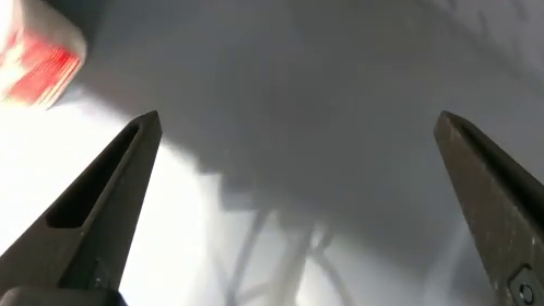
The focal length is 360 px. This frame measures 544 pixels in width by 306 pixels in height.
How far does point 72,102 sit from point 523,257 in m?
0.205

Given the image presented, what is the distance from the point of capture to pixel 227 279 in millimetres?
202

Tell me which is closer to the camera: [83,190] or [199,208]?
[83,190]

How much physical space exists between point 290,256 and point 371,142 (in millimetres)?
82

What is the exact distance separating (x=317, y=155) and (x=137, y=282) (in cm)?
12.1

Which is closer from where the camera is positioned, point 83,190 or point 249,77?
point 83,190

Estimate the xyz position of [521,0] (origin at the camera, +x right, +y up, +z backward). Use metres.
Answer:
(0.133, 0.081, -0.187)

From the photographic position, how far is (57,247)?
0.249ft

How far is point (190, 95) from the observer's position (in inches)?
7.82

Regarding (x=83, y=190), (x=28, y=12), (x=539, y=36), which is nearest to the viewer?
(x=83, y=190)

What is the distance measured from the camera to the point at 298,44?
0.207 metres

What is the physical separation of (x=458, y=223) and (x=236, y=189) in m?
0.138

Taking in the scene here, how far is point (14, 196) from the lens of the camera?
189 mm

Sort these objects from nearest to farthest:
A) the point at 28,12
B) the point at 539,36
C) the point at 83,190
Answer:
the point at 83,190 → the point at 28,12 → the point at 539,36

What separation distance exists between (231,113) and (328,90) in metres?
0.059

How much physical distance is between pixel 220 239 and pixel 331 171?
75 millimetres

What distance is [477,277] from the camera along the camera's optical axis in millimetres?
226

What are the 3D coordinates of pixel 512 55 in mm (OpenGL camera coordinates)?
(147, 60, -217)

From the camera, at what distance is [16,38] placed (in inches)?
4.96

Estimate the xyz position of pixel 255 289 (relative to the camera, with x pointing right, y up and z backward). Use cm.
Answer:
(-0.9, -7.6, -20.4)

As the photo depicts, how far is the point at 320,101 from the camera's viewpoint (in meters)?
0.210

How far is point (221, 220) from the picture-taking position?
0.201 metres
